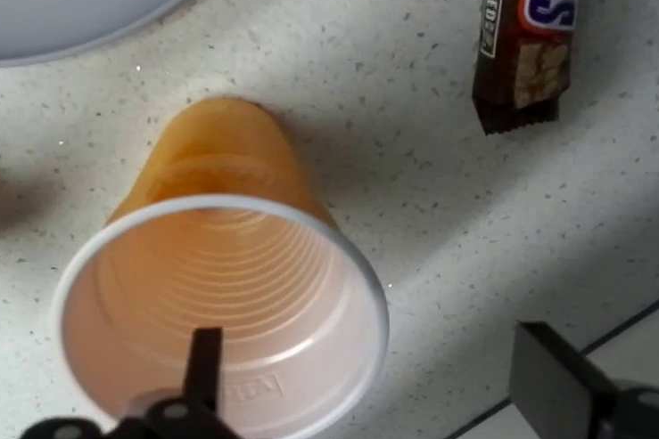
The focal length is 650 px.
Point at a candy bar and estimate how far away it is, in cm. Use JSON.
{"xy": [523, 53], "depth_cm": 22.8}
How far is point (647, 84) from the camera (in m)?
0.261
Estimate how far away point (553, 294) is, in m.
0.320
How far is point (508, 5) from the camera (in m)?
0.223
